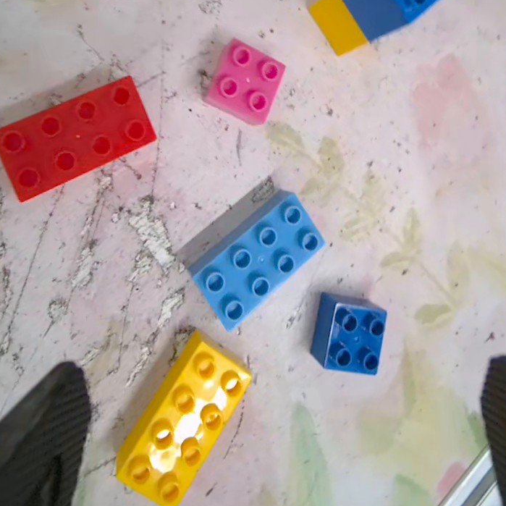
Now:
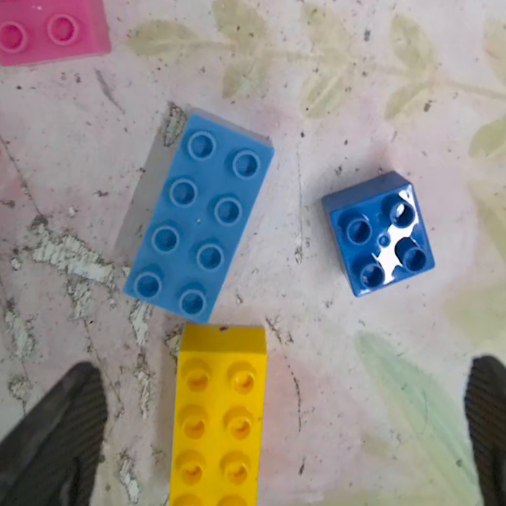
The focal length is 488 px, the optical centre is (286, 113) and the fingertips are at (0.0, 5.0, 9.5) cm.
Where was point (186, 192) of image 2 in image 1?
[268, 237]
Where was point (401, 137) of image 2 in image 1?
[382, 282]
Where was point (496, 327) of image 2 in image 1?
[380, 448]
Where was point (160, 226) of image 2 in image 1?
[243, 248]
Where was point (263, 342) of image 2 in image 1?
[248, 369]
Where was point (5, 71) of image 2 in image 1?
[189, 95]
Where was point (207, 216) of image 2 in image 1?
[270, 260]
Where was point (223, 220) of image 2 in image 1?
[280, 267]
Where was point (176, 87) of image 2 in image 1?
[278, 170]
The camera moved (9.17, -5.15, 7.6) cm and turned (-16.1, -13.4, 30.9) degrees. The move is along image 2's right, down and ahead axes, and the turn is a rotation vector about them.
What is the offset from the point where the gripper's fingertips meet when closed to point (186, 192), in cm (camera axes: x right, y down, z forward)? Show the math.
Same point in image 1: (268, 237)
Lens distortion: small
Without the rotation = (268, 237) rotated by (16.1, 13.4, -30.9) degrees = (408, 66)
Disparity in x = 408 − 186 = 222 px
Pixels from centre = 408 − 286 = 122 px
Depth = (focal length × move right − pixels from centre × move ahead) ÷ disparity = (488 × 9.17 − 122 × 7.6) ÷ 222 = (4474.96 − 927.2) ÷ 222 = 3547.76 ÷ 222 = 16.0 cm
Right of the camera ≈ -3.3 cm
Down from the camera ≈ 2.4 cm
Offset = (right, down, depth) − fingertips = (-3.3, 2.4, 16.0) − (0.0, 5.0, 9.5) = (-3.3, -2.6, 6.5) cm
Between the fingers? no
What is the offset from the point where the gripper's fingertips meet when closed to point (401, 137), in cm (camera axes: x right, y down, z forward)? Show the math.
Same point in image 1: (382, 282)
Lens distortion: small
Without the rotation = (382, 282) rotated by (16.1, 13.4, -30.9) degrees = (540, 46)
Disparity in x = 540 − 401 = 139 px
Pixels from centre = 540 − 286 = 254 px
Depth = (focal length × move right − pixels from centre × move ahead) ÷ disparity = (488 × 9.17 − 254 × 7.6) ÷ 139 = (4474.96 − 1930.4) ÷ 139 = 2544.56 ÷ 139 = 18.3 cm
Right of the camera = (x − centre x) × depth ÷ focal length = (401 − 286) × 18.3 ÷ 488 = 4.3 cm
Down from the camera = (y − centre y) × depth ÷ focal length = (137 − 113) × 18.3 ÷ 488 = 0.9 cm
Offset = (right, down, depth) − fingertips = (4.3, 0.9, 18.3) − (0.0, 5.0, 9.5) = (4.3, -4.1, 8.8) cm
Between the fingers? no
